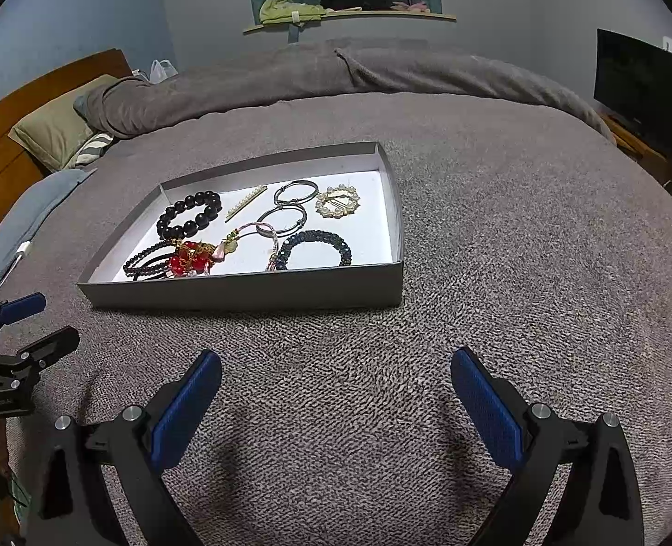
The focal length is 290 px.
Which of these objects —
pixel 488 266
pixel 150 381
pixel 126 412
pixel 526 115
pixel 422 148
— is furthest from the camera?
pixel 526 115

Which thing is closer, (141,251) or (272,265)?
(272,265)

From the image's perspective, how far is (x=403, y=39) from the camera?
0.95m

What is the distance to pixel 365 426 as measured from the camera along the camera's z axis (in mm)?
125

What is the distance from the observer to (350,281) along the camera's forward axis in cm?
16.0

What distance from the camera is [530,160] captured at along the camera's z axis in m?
0.30

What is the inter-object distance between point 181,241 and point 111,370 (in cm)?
14.6

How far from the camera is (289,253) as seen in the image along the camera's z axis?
0.22 meters

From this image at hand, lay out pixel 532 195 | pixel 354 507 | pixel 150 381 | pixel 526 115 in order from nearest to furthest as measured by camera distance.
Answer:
1. pixel 354 507
2. pixel 150 381
3. pixel 532 195
4. pixel 526 115

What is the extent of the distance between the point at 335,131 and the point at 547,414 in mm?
459

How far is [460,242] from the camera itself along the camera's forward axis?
0.679 ft

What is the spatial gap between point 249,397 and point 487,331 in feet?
0.46

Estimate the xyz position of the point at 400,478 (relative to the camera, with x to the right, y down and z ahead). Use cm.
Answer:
(3.1, 9.9, 10.9)

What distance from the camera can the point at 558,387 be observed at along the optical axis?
119 millimetres

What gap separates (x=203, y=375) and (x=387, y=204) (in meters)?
0.20

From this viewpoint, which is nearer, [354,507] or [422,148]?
[354,507]

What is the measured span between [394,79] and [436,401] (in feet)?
2.37

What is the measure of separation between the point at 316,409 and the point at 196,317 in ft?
0.38

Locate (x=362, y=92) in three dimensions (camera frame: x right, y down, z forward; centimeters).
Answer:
(6.8, -45.9, 61.9)

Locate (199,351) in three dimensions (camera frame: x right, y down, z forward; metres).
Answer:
(-0.089, 0.052, 0.167)

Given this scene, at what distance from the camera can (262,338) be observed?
0.567ft

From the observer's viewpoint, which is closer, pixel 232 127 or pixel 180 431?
pixel 180 431

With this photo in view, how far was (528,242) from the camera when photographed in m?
0.20
